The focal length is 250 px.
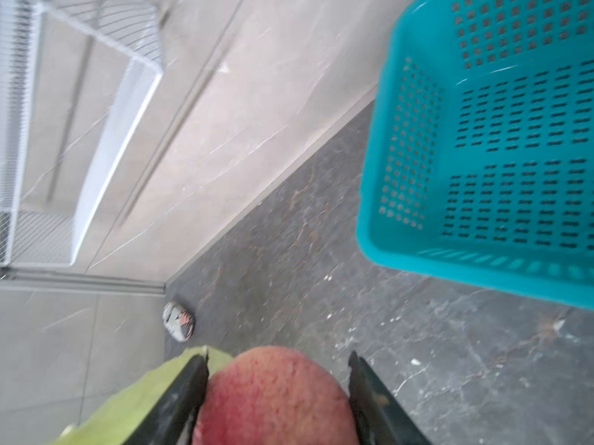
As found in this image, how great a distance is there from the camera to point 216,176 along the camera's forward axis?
505 millimetres

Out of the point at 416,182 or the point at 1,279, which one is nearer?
the point at 416,182

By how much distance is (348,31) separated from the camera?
340 mm

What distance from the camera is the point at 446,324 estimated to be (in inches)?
11.21

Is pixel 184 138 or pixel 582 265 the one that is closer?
pixel 582 265

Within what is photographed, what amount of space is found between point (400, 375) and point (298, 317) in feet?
0.56

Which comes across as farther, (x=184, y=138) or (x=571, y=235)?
(x=184, y=138)

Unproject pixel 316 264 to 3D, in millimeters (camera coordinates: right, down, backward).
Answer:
(31, 65, -419)

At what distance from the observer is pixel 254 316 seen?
1.618 feet

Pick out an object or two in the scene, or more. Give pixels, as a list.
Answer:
- teal basket (520, 271)

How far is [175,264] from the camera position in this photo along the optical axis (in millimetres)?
771

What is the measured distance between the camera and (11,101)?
0.28 m

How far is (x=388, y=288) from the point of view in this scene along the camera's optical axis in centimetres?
33.4

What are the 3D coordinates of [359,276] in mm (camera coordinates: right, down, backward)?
(87, 72, -365)

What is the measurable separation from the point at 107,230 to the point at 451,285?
2.245ft

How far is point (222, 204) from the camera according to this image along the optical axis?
0.58 metres

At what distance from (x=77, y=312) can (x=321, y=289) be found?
75.7 cm

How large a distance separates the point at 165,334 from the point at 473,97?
878 millimetres
